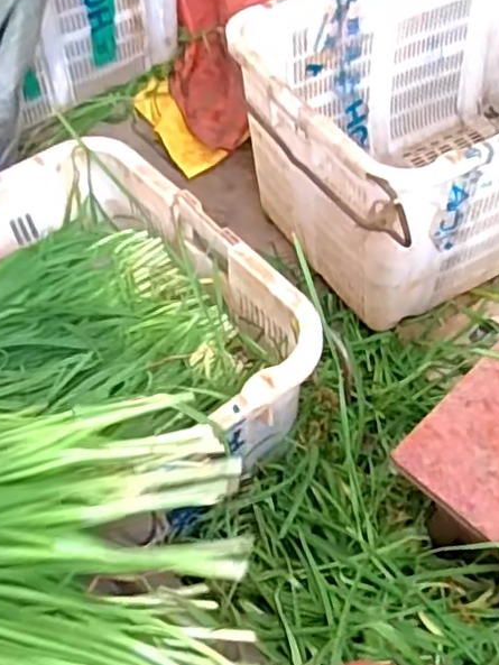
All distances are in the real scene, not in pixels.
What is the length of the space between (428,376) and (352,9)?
663mm

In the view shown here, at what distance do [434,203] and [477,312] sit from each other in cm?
30.0

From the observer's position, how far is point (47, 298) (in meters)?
0.826

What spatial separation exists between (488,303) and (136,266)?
643mm

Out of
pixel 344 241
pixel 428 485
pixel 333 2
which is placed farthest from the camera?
pixel 333 2

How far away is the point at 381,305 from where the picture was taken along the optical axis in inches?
44.61

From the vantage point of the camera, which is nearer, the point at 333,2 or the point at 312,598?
the point at 312,598

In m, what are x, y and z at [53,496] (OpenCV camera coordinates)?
(-0.111, 0.094, 0.396)

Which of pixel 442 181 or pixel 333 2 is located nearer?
pixel 442 181

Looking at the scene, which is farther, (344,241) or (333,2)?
(333,2)

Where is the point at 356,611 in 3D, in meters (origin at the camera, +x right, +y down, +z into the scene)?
(0.099, 0.260, 0.621)

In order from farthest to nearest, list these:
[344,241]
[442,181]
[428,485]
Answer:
[344,241], [442,181], [428,485]

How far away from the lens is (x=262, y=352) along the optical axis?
83.8cm

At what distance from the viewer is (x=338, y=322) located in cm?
122.4

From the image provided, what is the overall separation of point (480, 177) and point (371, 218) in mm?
161

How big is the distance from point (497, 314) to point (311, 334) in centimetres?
58.2

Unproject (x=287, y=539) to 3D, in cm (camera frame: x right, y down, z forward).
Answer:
(4.1, 22.2, 72.6)

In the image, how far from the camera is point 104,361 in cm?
76.4

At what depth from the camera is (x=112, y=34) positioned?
1.481 meters

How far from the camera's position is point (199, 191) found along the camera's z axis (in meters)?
1.450

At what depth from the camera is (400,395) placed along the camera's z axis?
1043 mm

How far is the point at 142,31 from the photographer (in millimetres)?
1542

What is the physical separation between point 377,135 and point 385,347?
0.543 metres
